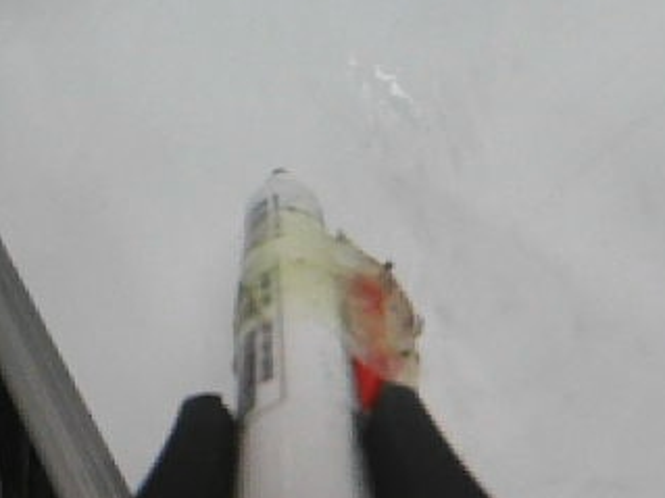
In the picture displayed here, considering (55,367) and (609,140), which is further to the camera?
(55,367)

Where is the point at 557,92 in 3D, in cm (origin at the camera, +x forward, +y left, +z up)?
(24.8, -5.5, 3.8)

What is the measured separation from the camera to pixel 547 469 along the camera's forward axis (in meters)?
0.23

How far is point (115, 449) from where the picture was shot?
0.29 m

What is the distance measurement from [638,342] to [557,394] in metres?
0.02

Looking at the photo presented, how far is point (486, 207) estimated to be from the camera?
0.25m

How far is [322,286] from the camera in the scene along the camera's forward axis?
0.441ft

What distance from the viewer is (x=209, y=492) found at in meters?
0.09

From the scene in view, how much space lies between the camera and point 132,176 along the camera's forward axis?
316mm

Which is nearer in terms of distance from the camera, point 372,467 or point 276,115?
point 372,467

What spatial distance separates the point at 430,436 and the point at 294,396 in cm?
1.4

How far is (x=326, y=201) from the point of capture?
10.87 inches

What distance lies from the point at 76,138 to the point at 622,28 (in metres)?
0.18

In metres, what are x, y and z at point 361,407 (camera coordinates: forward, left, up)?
(0.108, -0.003, -0.017)

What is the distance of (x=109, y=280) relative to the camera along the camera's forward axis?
1.019ft

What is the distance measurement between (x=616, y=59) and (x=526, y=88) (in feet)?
0.07

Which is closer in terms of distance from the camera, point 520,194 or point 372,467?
point 372,467

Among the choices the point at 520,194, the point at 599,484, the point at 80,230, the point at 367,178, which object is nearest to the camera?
the point at 599,484

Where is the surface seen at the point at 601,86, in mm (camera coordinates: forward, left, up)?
(243, -64, 39)

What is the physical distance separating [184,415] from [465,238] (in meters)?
0.16

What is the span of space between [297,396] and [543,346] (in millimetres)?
142

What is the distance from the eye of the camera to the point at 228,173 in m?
0.30

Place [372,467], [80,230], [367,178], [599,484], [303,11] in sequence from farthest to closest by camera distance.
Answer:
[80,230] → [303,11] → [367,178] → [599,484] → [372,467]
